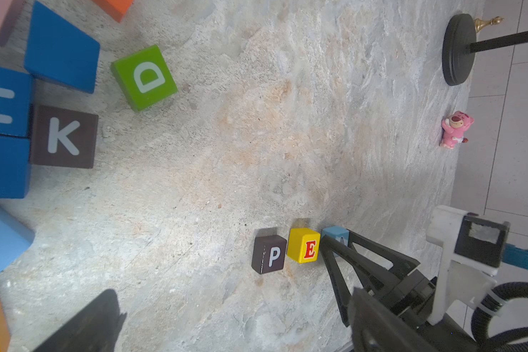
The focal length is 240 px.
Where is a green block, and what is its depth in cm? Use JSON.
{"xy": [142, 71], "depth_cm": 14.5}
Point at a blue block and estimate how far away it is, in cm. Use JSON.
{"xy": [60, 58], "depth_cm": 12.3}
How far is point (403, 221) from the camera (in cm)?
41.6
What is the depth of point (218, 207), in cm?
20.5
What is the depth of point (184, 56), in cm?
17.3
